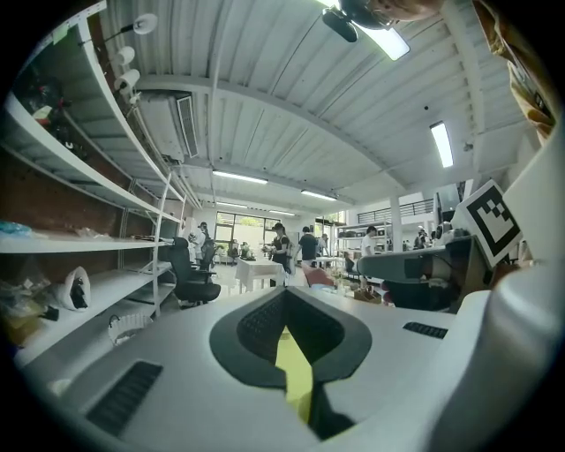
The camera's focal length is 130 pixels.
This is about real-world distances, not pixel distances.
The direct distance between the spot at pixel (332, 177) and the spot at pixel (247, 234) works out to 389.2 centimeters.
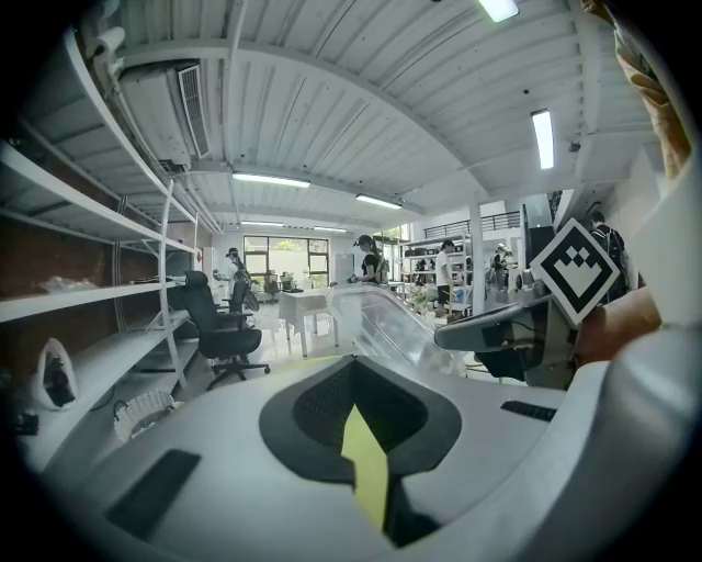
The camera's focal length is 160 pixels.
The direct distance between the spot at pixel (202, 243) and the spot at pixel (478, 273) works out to 762.1 centimeters.
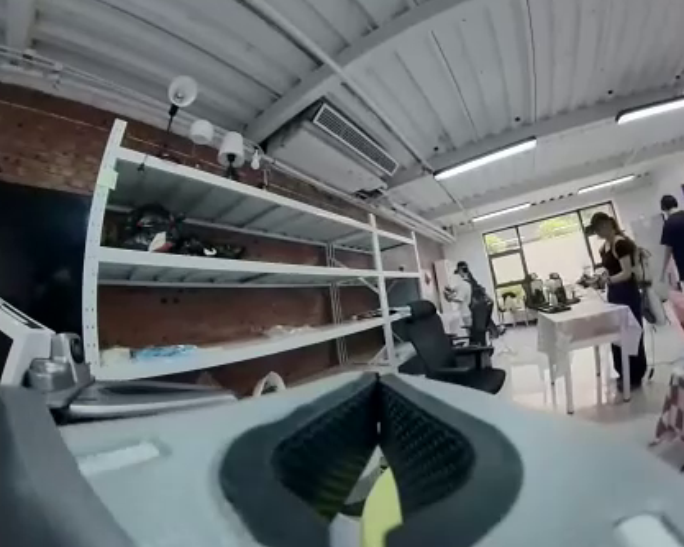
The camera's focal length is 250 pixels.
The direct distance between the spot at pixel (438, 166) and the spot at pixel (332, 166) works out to 153.3 centimeters.
